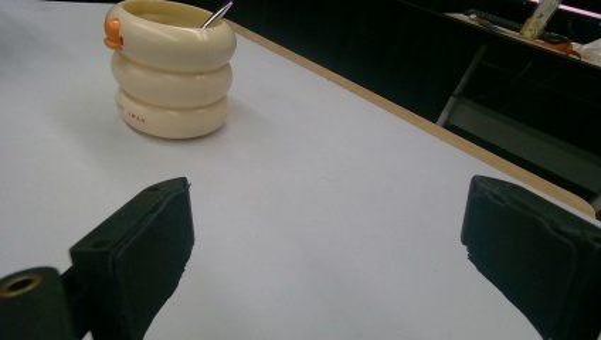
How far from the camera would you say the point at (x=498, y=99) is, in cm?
Depth: 157.4 cm.

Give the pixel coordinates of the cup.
(x=170, y=67)

